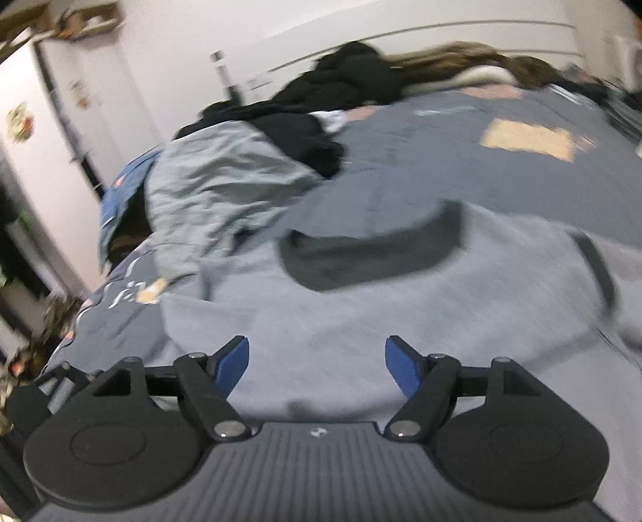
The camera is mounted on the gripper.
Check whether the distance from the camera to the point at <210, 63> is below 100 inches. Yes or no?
Yes
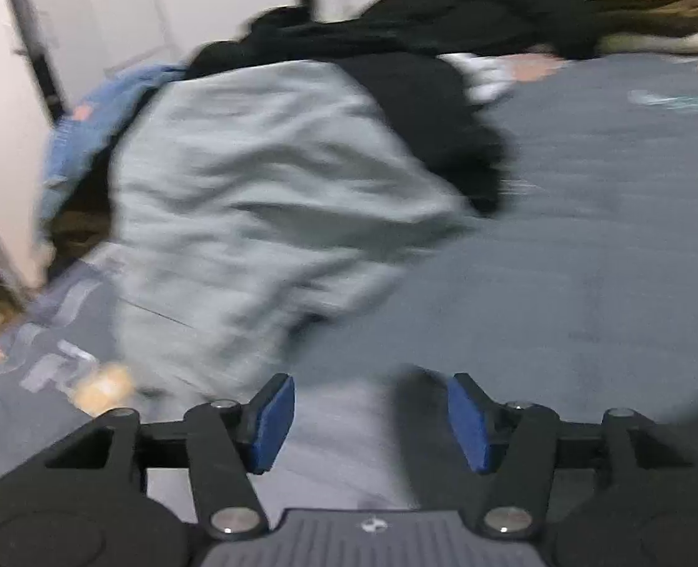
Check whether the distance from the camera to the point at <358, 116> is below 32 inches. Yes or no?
Yes
